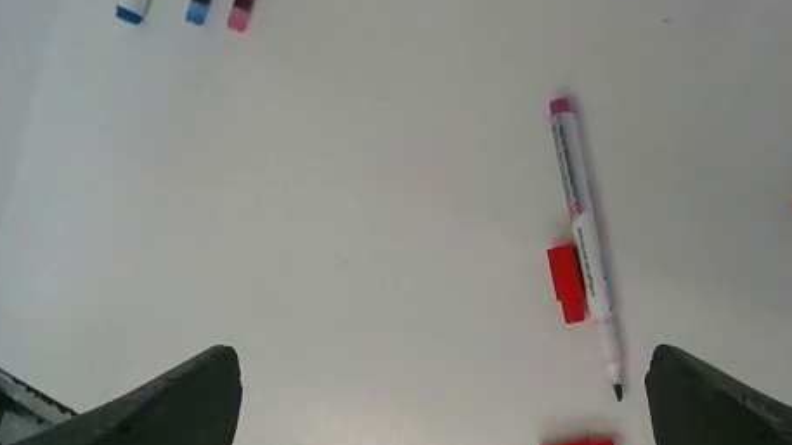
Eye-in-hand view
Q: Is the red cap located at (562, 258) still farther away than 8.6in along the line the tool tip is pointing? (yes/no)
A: No
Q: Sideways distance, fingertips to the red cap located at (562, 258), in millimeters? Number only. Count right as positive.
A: +52
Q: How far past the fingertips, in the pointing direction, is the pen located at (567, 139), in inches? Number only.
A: 6.2
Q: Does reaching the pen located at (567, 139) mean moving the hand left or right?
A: right
